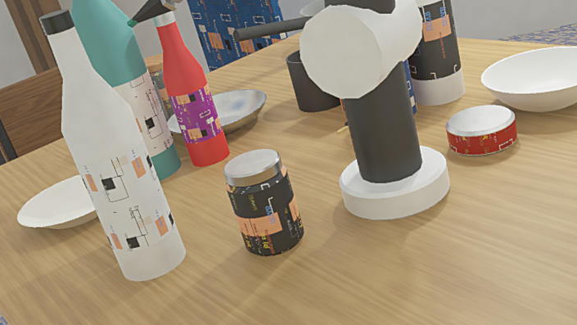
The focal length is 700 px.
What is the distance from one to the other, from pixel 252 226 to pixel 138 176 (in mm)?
133

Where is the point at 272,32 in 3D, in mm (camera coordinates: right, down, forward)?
(-30, -239, 1294)

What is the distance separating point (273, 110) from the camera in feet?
3.952

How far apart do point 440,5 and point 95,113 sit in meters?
0.512

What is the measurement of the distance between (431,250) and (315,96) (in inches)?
18.99

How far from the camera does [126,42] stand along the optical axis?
3.222 feet

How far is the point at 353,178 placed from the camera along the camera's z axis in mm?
812

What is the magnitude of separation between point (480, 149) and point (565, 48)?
0.838ft

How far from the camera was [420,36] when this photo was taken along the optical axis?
30.04 inches

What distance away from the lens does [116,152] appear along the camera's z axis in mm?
737

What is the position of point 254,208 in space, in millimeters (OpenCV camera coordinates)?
(-35, 48, 740)

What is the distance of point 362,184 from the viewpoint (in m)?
0.791

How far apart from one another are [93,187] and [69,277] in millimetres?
159

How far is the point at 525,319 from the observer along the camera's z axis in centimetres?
57.3

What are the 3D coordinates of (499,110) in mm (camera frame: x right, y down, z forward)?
(265, -65, 873)

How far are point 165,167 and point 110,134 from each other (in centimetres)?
32.4

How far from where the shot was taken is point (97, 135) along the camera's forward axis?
28.51 inches

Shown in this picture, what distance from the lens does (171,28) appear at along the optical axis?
38.88 inches
